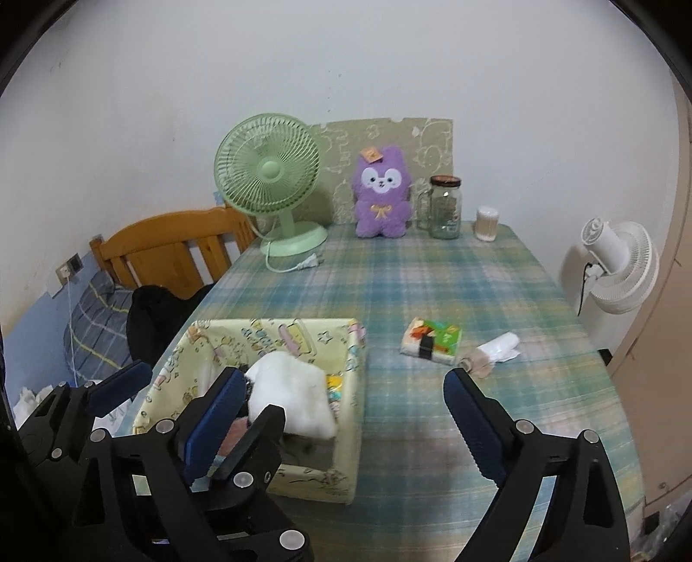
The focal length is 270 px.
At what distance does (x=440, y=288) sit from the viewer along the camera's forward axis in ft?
1.435

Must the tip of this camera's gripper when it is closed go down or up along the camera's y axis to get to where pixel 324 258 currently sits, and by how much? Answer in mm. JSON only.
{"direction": "up", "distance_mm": 120}

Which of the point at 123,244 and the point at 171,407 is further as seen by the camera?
the point at 123,244

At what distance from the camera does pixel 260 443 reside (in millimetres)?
89

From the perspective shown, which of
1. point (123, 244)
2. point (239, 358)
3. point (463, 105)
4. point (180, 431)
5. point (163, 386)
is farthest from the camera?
point (123, 244)

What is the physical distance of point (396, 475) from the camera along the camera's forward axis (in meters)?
0.212

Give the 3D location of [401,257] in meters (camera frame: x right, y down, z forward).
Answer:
(0.118, -0.083, 0.536)

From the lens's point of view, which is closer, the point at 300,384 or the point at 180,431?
the point at 180,431

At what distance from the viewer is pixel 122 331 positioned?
701 mm

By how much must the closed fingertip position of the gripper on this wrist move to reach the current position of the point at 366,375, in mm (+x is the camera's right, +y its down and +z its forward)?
(27, 59, 188)

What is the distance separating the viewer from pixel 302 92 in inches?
20.08

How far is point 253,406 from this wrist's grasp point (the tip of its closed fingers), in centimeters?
10.7

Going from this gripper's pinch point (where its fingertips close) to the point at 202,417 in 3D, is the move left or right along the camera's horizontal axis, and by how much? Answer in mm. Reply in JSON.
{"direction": "left", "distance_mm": 50}

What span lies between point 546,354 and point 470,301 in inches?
6.15

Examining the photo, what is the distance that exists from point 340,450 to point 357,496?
0.324 ft

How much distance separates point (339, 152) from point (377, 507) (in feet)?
2.290

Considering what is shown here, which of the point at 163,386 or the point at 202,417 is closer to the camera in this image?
the point at 202,417

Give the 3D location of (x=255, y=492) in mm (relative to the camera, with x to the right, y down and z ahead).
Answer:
(-28, 61, 64)

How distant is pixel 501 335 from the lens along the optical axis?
312 mm

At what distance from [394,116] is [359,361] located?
1.925ft

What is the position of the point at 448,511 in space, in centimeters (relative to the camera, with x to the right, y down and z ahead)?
(9.5, 19.5, 17.1)

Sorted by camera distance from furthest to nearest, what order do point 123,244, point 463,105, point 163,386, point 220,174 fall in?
1. point 123,244
2. point 463,105
3. point 220,174
4. point 163,386

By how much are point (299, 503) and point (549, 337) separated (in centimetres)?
39.1

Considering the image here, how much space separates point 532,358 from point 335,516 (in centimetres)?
30.7

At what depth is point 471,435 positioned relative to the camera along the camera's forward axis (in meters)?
0.082

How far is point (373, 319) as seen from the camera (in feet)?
1.302

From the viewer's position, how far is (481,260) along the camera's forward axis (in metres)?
0.494
